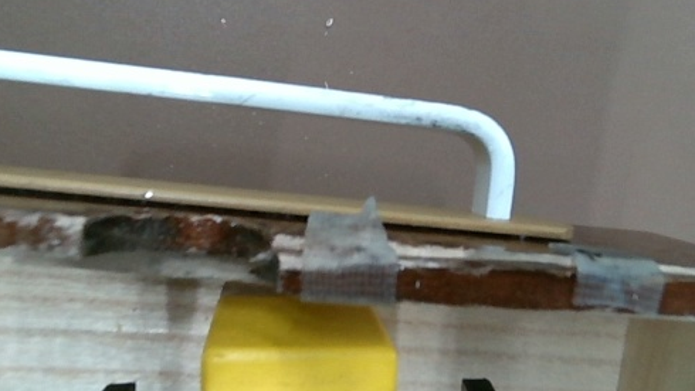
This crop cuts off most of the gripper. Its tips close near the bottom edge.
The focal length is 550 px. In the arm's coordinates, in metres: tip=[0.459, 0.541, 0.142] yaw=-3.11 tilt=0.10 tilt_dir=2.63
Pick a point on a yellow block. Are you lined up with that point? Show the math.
Yellow block: pixel (297, 376)
Going straight down, the gripper lands at: (300, 390)
Gap right in the image: about 0.000 m
Gap up in the image: about 0.019 m
Image right, in the arm's axes = (cos(yaw), sin(yaw)) = (cos(-3.11), sin(-3.11)) = (-1.000, -0.032)
Image up, in the arm's axes = (-sin(yaw), cos(yaw)) = (0.032, -1.000)
Move = gap right * image right + gap up * image up = 0.000 * (-1.000, -0.032) + 0.019 * (0.032, -1.000) = (0.001, -0.019) m
Target = tip + move = (0.459, 0.541) + (0.001, -0.019) = (0.460, 0.522) m
Length of the move = sqrt(0.001^2 + (-0.019)^2) = 0.019 m
Lined up (within 0.02 m)? 0.019 < 0.02, so yes
